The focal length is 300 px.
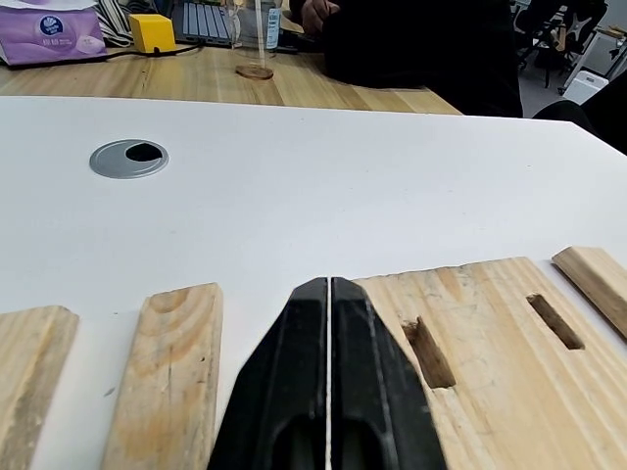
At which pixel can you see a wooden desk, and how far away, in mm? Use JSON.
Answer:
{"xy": [197, 82], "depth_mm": 436}

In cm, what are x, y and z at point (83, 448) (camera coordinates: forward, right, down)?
(12.1, -9.9, 7.9)

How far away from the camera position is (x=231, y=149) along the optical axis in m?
0.297

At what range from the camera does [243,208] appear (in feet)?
0.789

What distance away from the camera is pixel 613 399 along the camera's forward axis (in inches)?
5.75

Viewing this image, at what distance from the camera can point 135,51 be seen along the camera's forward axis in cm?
47.7

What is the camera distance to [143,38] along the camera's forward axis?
463 millimetres

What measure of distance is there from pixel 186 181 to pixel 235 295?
127 mm

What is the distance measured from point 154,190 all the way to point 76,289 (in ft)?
0.328

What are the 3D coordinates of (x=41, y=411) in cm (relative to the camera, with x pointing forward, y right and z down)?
(12.3, -11.9, 6.5)

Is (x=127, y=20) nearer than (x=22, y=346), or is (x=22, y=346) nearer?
(x=22, y=346)

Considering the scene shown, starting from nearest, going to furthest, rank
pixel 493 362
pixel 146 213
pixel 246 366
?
pixel 246 366 → pixel 493 362 → pixel 146 213

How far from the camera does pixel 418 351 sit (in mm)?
161

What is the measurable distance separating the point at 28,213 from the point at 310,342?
0.246 metres

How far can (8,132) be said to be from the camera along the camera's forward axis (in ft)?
0.850

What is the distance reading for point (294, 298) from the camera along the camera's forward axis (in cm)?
8.1

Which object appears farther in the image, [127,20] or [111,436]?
[127,20]

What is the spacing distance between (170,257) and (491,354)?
19.9cm
